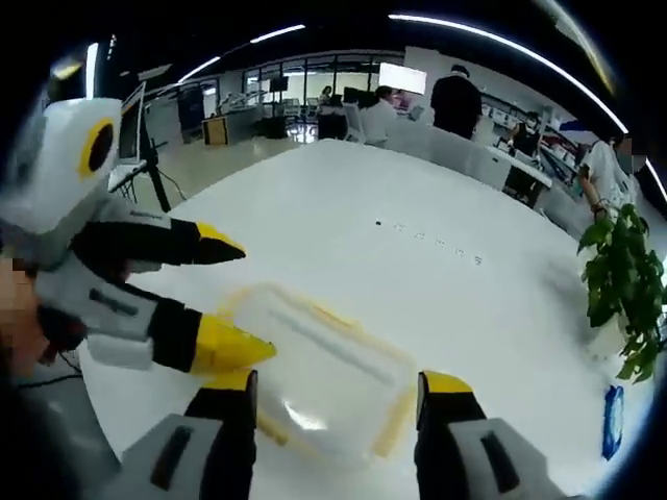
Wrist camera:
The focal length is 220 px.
Give me the depth of the surface at <175, 211>. Answer in a sentence.

The depth at the surface at <175, 211> is 44.6 cm.

Camera-to-surface at <440, 260> range? Answer in a sentence.

From the viewpoint of this photo, the surface at <440, 260> is 34.7 cm away.

Of the surface at <345, 226> and the surface at <474, 165>, which has the smaller depth? Answer in a sentence.

Of the surface at <474, 165> and the surface at <345, 226>, the one nearer the lens is the surface at <345, 226>.

Estimate depth: the surface at <245, 223>. Answer in a sentence.

The depth of the surface at <245, 223> is 40.1 cm.

Is the surface at <294, 364> set back farther from the camera than the surface at <395, 451>?

Yes.

Next, the distance between the surface at <245, 223> and the surface at <474, 165>. Answer in a sentence.

The surface at <474, 165> lies at a distance from the surface at <245, 223> of about 89.9 cm.

